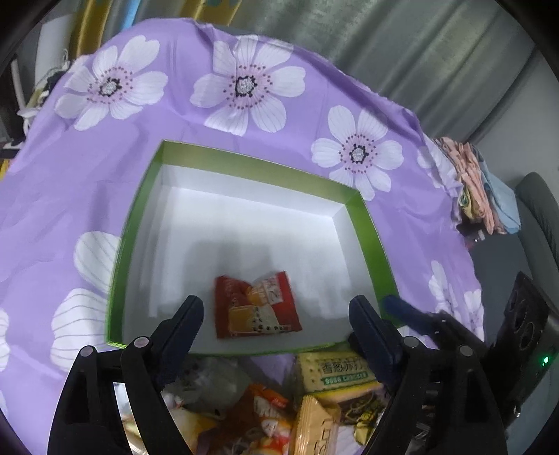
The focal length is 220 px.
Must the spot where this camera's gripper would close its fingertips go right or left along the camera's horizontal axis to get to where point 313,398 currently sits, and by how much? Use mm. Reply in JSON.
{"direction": "right", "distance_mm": 26}

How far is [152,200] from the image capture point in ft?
0.640

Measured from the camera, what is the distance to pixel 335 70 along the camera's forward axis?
0.322 metres

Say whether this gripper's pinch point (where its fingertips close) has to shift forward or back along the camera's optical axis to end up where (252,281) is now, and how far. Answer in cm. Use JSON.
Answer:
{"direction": "forward", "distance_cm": 9.4}

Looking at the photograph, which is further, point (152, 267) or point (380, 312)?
point (380, 312)

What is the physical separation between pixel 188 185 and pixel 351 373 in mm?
285

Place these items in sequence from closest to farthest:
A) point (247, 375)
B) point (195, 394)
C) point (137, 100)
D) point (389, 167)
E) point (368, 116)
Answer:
point (195, 394), point (247, 375), point (137, 100), point (368, 116), point (389, 167)

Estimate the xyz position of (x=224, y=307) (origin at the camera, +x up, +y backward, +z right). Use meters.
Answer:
(-0.060, -0.180, -0.047)

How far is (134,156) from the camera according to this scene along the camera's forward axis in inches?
9.11

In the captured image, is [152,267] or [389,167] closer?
[152,267]

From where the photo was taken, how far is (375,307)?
0.768 feet

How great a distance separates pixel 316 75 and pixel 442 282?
566 millimetres

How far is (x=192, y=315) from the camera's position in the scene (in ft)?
0.308

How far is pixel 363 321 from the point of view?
8.9 cm

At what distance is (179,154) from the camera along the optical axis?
204 mm

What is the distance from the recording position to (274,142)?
0.415 metres

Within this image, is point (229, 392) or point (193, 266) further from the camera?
point (193, 266)

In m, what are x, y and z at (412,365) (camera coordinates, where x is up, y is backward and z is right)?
(-0.044, -0.055, 0.047)

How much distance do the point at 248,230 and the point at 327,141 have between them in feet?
0.982

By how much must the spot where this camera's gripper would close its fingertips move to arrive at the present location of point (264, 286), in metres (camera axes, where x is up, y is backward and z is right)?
(-0.012, -0.077, -0.013)

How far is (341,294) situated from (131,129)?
0.400m

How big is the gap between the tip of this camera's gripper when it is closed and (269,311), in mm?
73

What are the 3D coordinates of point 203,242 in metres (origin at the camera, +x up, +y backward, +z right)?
(-0.003, -0.224, -0.081)

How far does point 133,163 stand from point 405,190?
1.909 ft

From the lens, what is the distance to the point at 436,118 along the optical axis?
78.2 centimetres

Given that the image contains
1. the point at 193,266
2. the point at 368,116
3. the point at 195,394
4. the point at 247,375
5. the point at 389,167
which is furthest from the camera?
the point at 389,167

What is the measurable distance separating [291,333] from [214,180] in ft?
0.639
